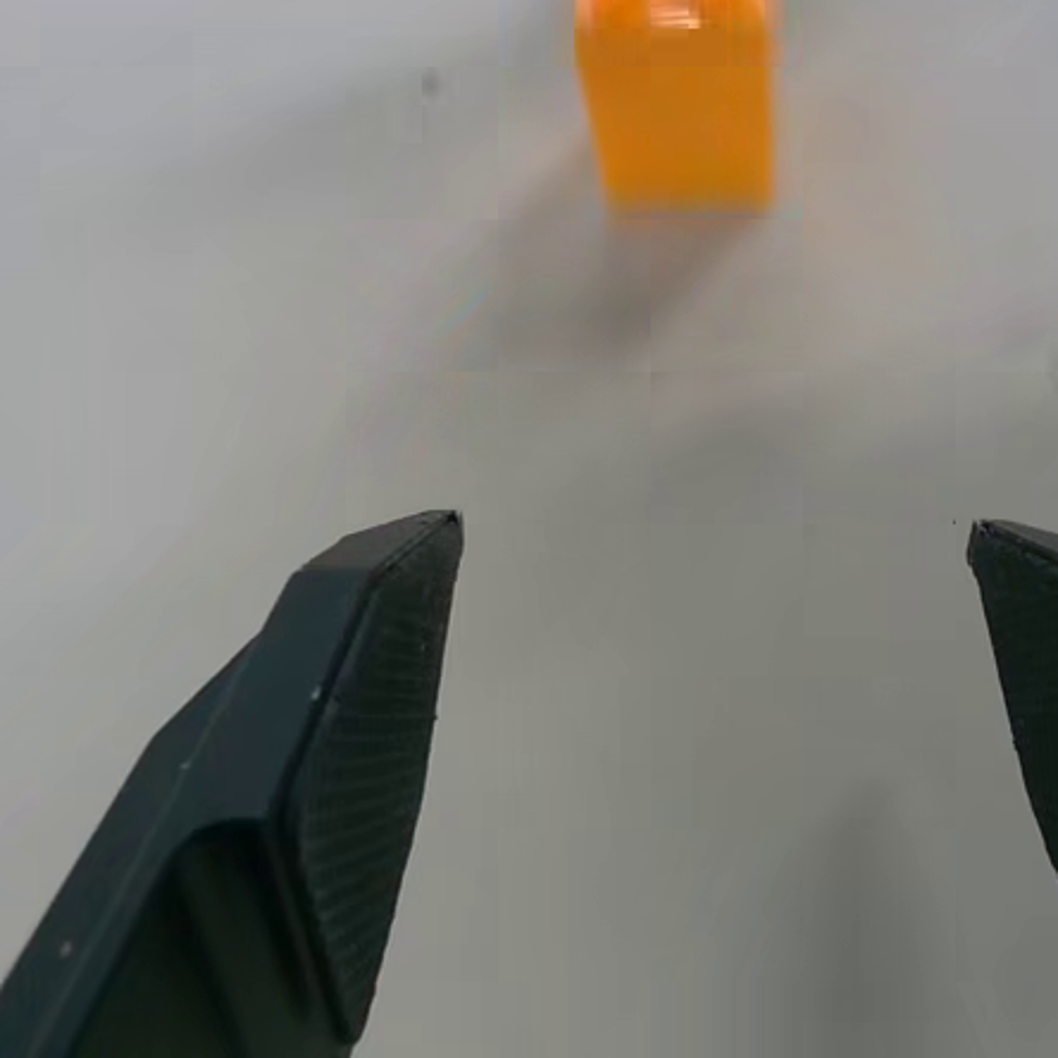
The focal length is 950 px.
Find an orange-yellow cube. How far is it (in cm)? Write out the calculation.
Position in the image: (675, 77)
Opposite edges: (574, 59), (772, 63)
Apparent span = sqrt((772 - 574)**2 + (63 - 59)**2) = 198 px
Real span ~ 3.4 cm
Depth = focal length * real span / apparent span = 950 * 3.4 / 198 = 16.3 cm
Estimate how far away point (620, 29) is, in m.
0.16
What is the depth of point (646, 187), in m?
0.19
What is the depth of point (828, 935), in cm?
10.0
